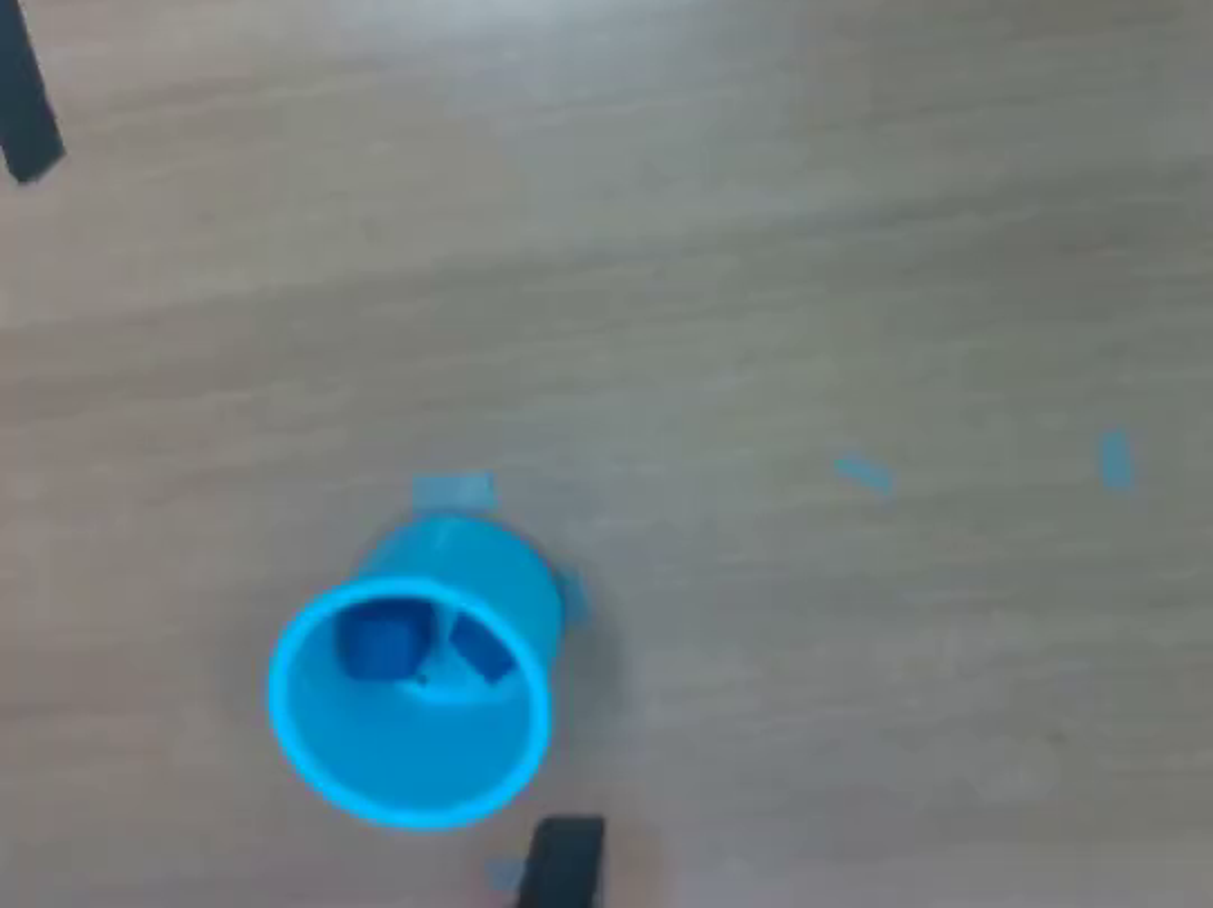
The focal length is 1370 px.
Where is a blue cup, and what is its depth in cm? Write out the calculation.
Pixel: (431, 749)
Edge pixels: (347, 582), (525, 783)
Span in pixels = √((525 - 347)² + (783 - 582)²) = 268 px
True span ≈ 9.6 cm
Depth = focal length · true span / span in pixels = 1370 · 9.6 / 268 = 49.1 cm
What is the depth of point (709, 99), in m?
0.479
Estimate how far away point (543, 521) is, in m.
0.537
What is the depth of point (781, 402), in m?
0.514
